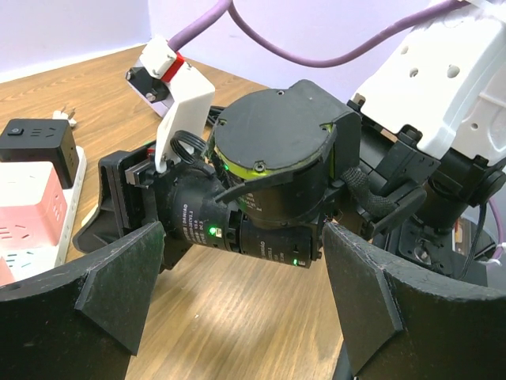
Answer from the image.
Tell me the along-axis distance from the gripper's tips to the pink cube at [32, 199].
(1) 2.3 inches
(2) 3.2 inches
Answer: 2
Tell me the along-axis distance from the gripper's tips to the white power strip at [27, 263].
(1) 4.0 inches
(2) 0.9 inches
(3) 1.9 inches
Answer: 3
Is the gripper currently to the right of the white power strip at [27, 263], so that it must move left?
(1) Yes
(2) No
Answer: 1
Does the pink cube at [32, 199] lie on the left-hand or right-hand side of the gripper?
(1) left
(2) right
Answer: 1
